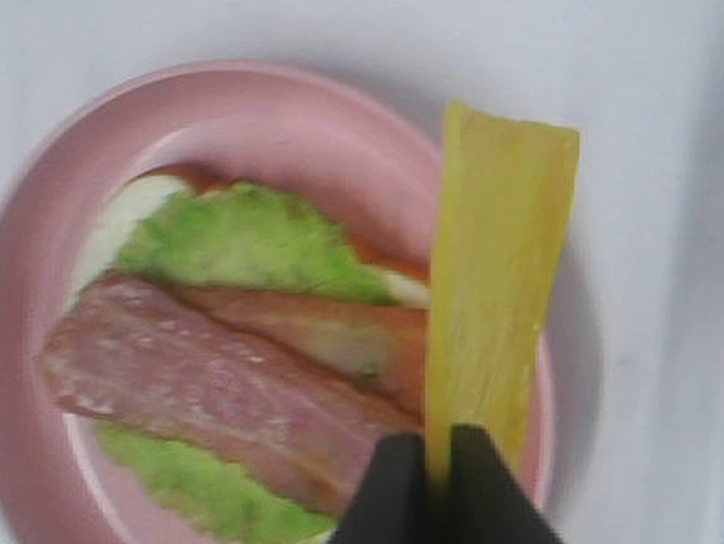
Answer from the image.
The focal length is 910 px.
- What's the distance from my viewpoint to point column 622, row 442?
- 28.3 centimeters
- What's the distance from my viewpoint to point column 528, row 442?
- 26.7 centimeters
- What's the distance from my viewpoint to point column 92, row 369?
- 30.3 centimeters
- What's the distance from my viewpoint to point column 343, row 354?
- 27.7 centimeters
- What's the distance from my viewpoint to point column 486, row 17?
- 29.0 centimeters
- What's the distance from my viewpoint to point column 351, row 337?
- 27.5 centimeters
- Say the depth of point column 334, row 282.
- 28.0 centimeters
